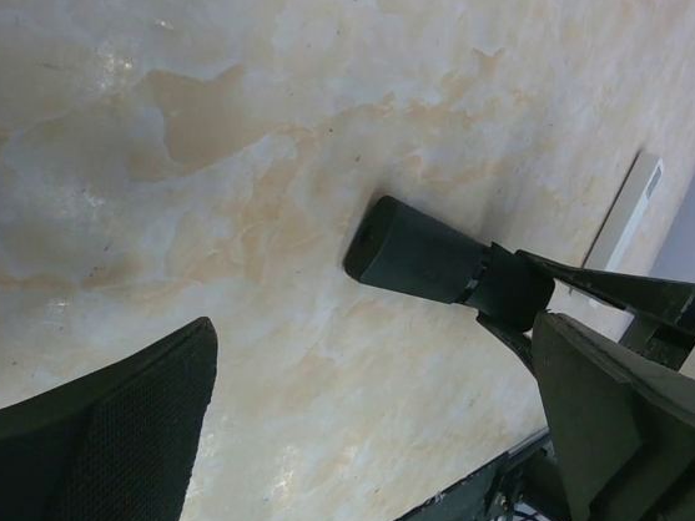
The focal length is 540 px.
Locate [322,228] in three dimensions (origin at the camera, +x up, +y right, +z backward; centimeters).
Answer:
(1.2, -0.9, -21.0)

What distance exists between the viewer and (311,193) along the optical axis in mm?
198

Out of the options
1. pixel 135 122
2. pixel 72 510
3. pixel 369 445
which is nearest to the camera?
pixel 72 510

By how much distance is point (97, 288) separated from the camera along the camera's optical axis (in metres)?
0.153

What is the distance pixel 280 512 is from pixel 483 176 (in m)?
0.203

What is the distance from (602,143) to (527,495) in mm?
413

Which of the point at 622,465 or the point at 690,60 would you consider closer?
the point at 622,465

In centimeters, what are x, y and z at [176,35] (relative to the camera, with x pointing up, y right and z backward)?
(5.8, -4.4, -14.0)

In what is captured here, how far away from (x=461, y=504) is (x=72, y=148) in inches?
18.62

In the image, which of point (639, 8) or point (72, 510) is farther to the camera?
point (639, 8)

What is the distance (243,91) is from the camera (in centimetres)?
16.1

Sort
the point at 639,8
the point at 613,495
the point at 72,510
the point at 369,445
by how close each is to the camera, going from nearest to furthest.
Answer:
the point at 72,510
the point at 613,495
the point at 369,445
the point at 639,8

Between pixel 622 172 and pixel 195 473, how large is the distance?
1.409 feet

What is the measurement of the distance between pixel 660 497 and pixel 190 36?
14.6 cm

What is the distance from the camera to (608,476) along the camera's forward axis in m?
0.101

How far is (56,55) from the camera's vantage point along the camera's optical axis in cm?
12.3

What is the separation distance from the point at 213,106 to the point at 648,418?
0.435ft

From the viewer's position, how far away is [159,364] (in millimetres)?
109

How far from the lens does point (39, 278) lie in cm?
14.0

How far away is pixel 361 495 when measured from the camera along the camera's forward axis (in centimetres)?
33.5

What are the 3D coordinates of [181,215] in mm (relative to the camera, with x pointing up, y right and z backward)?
(14, -49, -163)

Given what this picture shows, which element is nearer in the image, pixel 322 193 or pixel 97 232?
pixel 97 232

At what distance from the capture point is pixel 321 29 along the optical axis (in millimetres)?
172
